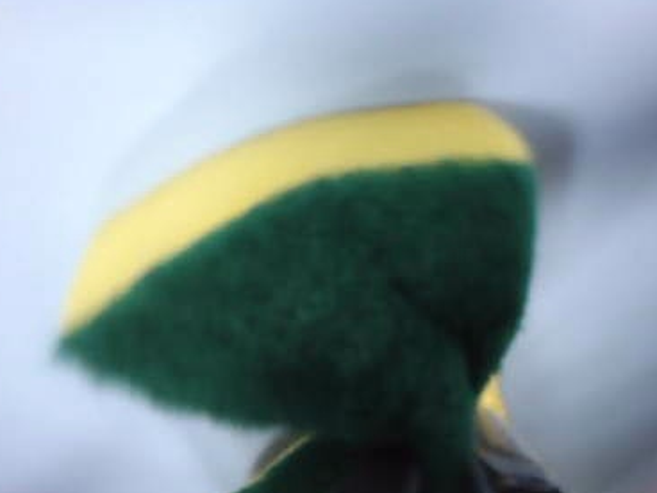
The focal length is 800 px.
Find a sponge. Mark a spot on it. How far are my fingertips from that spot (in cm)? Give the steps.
Where the fingertips would meet: pixel (443, 430), depth ≈ 13.4 cm
Sponge: pixel (320, 284), depth ≈ 12.9 cm
Forward = object depth − fingertip depth = 12.9 − 13.4 = -0.5 cm
Right of the fingertips ≈ -2.0 cm
Down from the fingertips ≈ -2.4 cm
Total distance = √(forward² + right² + down²) = √((-0.5)² + (-2.0)² + (-2.4)²) = 3.2 cm
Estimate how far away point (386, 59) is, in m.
0.151
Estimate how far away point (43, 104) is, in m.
0.144
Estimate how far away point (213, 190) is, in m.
0.149
